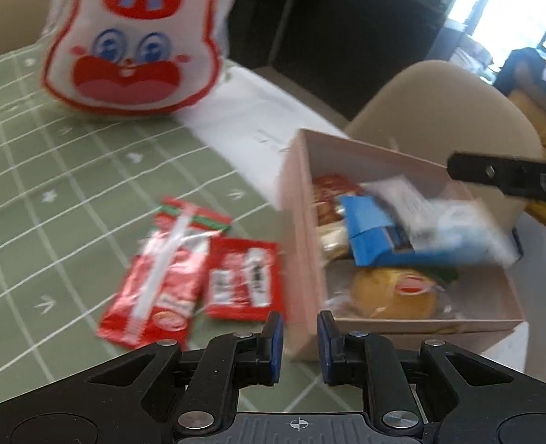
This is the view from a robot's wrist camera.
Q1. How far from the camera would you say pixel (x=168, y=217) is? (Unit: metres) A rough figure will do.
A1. 0.3 meters.

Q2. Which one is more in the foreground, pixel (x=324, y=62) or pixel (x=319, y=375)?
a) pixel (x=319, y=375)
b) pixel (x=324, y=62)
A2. a)

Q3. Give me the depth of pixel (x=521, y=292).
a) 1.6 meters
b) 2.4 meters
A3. a)

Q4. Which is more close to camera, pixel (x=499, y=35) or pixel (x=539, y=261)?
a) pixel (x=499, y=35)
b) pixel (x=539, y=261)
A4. b)

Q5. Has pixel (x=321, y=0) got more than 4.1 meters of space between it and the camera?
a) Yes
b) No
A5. b)

